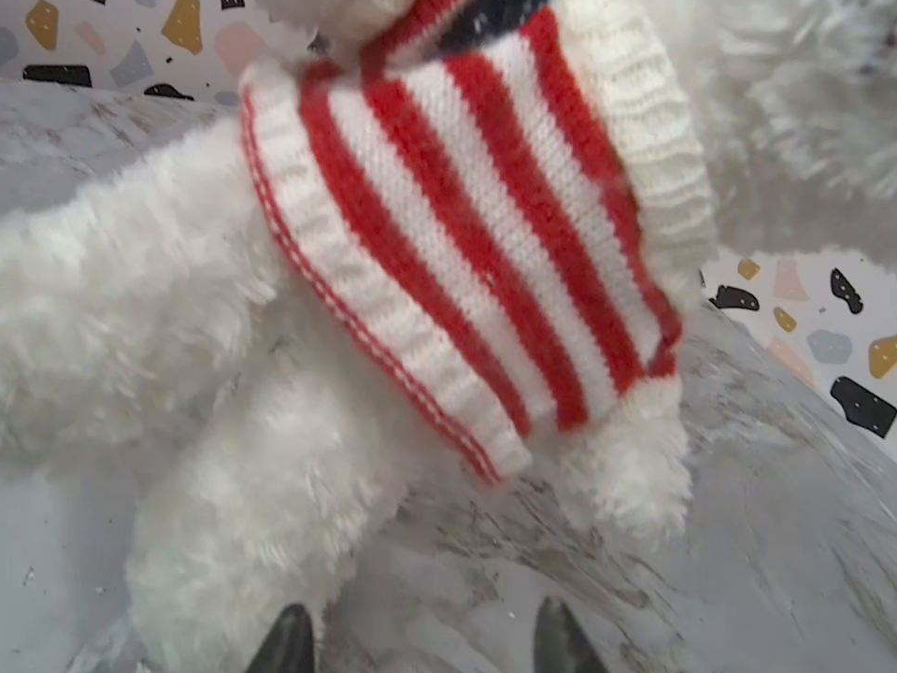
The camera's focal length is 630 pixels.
From where this photo was taken, how far away is the red-and-white striped sweater? A rough figure will do.
143 mm

Planning a pinch grasp on the red-and-white striped sweater: how wide is it? A rough figure will do.
88 mm

What's the as-the-crow-flies distance from the red-and-white striped sweater located at (485, 196) to the teddy bear located at (847, 29)? A rough figure will do.
74 mm

